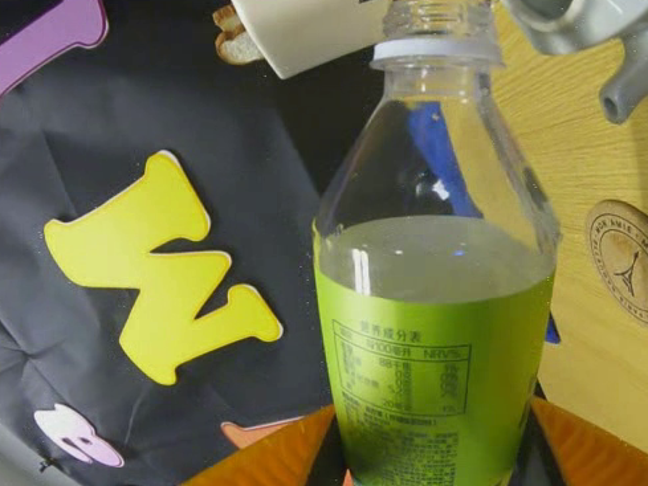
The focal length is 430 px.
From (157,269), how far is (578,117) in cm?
54.6

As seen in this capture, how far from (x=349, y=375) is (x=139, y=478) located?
0.991m

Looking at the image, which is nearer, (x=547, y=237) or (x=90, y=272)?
(x=547, y=237)

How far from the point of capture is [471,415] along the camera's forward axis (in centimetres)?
8.5

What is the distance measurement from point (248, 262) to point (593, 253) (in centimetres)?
41.3

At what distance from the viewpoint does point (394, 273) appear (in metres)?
0.081

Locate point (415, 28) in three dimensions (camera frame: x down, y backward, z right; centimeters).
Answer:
(-5.5, -8.1, 1.8)

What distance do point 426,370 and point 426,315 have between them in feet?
0.048

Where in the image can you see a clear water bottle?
(433,329)

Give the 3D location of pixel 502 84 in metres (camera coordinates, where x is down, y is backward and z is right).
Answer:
(-0.157, -0.312, 0.147)

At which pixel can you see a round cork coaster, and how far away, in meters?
[636, 265], 0.247 meters

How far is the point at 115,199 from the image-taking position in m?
0.542

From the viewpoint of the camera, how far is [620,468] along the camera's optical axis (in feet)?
0.234

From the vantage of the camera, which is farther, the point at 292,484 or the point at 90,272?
the point at 90,272

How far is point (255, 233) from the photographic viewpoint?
21.36 inches

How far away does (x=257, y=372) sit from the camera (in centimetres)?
60.7

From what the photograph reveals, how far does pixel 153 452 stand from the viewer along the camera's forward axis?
710mm

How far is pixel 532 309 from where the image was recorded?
0.082 m

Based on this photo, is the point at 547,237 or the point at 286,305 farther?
the point at 286,305
